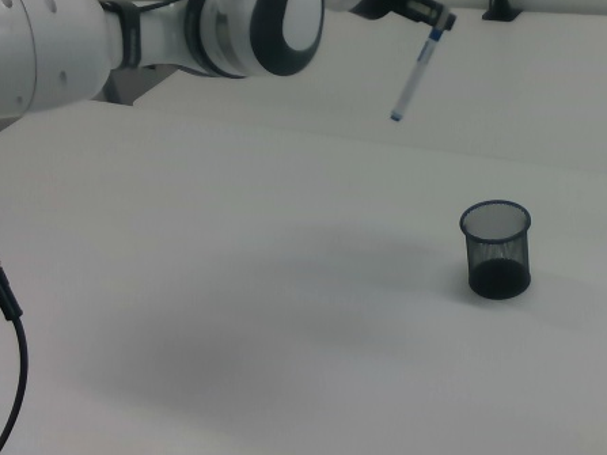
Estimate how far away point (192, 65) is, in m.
0.851
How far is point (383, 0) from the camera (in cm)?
90.5
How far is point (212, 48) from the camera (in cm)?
81.0
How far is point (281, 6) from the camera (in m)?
0.768
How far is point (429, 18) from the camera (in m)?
0.929
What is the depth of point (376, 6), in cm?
90.7
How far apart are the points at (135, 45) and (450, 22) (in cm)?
39.8
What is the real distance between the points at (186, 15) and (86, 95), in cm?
20.1
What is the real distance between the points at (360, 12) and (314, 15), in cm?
12.7
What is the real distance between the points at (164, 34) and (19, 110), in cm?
22.4
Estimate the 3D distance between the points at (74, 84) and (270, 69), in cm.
21.1
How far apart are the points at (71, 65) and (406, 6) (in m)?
0.422
